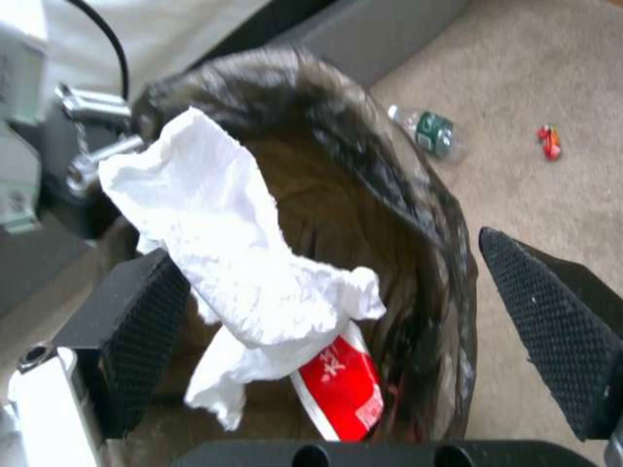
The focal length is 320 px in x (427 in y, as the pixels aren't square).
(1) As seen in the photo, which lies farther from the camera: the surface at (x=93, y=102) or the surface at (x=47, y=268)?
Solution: The surface at (x=47, y=268)
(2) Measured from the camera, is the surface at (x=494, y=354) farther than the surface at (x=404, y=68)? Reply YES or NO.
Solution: NO
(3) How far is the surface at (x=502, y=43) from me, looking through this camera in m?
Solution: Around 0.786m
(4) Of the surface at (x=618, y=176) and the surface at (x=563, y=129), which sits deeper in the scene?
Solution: The surface at (x=563, y=129)
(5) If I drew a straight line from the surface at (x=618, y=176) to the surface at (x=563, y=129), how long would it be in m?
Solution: Around 0.119m
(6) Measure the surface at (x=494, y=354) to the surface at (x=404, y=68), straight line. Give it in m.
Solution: Around 0.622m
